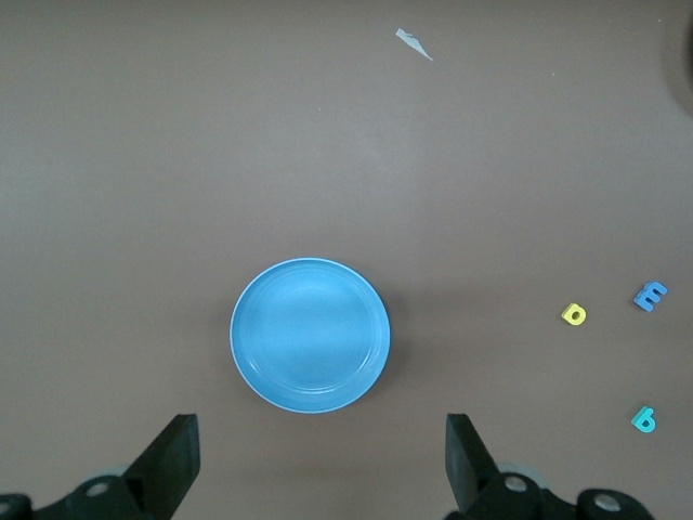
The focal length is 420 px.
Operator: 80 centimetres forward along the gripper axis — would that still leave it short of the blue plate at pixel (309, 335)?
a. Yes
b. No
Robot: b
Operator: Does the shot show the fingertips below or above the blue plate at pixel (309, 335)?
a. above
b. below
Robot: b
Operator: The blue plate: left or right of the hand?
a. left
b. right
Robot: a
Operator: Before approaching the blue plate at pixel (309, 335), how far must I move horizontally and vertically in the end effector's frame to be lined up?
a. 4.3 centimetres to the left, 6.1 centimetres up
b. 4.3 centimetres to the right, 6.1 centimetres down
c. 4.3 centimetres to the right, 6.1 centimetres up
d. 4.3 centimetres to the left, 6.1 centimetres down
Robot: d
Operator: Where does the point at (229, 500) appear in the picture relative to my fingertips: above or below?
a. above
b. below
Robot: b
